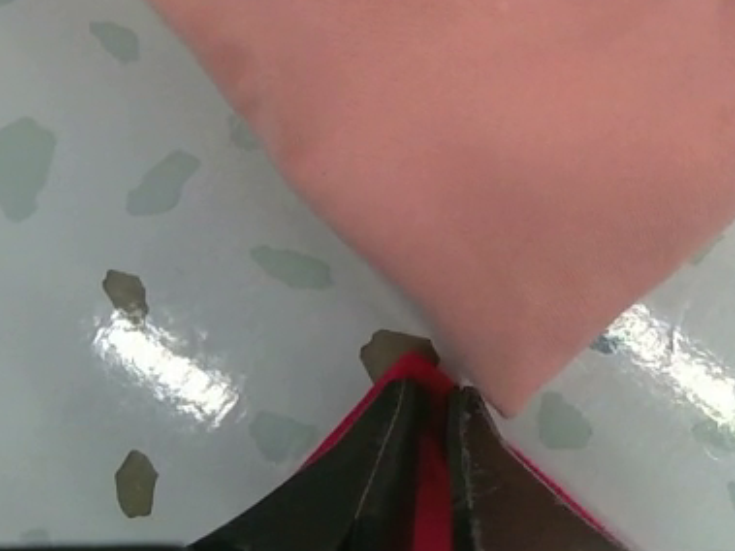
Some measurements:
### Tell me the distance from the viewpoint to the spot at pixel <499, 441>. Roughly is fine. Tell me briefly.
109 mm or so.

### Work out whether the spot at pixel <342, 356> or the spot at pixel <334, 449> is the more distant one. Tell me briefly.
The spot at pixel <342, 356>.

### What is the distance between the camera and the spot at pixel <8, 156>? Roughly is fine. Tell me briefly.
Roughly 155 mm from the viewpoint.

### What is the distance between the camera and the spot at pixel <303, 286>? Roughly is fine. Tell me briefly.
153 mm.

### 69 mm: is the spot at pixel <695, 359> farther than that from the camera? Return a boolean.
True

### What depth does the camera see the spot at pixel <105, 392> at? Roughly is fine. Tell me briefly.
Depth: 158 mm.

